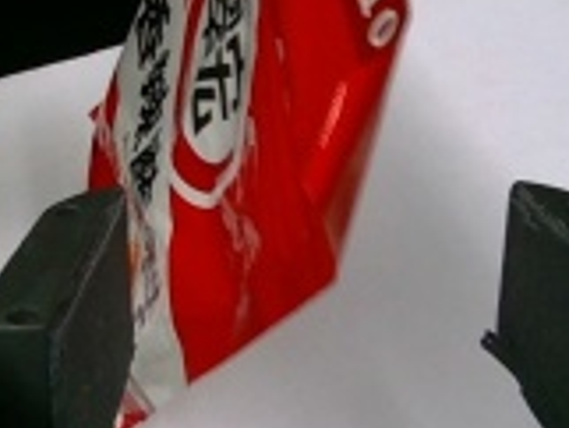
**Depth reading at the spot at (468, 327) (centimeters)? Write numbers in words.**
twenty-nine centimetres

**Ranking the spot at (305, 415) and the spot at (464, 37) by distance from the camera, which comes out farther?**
the spot at (464, 37)

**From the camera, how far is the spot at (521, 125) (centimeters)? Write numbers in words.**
thirty-six centimetres

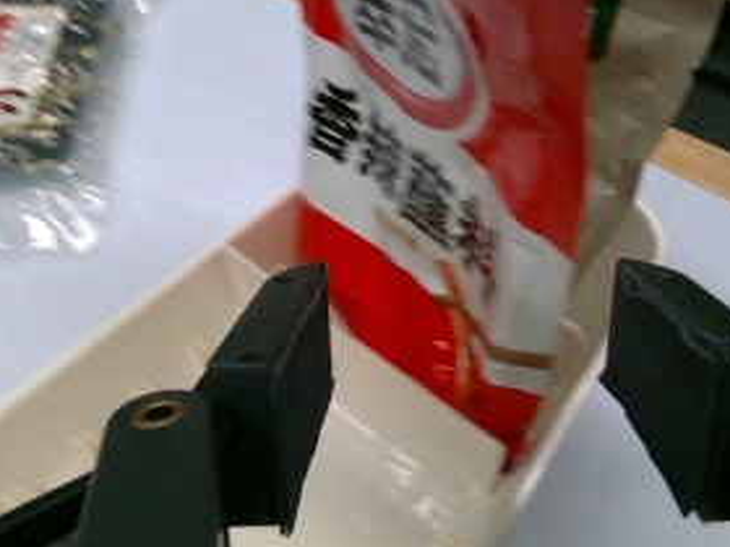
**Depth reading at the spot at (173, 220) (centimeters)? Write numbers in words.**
thirty centimetres

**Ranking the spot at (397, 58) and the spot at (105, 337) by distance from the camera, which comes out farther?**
the spot at (105, 337)

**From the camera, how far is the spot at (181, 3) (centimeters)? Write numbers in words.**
forty-three centimetres

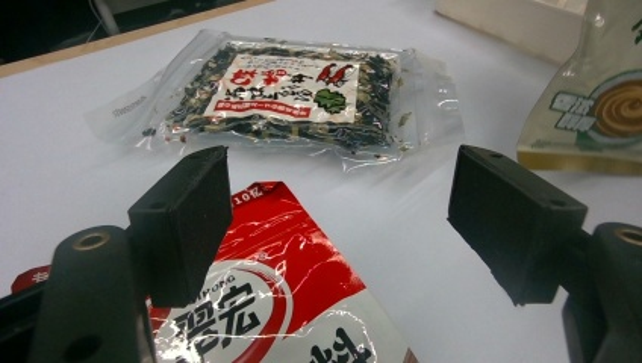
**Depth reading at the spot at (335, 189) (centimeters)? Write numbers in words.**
twenty-three centimetres

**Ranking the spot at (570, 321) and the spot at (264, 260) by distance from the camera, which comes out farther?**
the spot at (264, 260)

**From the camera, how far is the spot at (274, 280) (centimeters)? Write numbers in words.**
eighteen centimetres

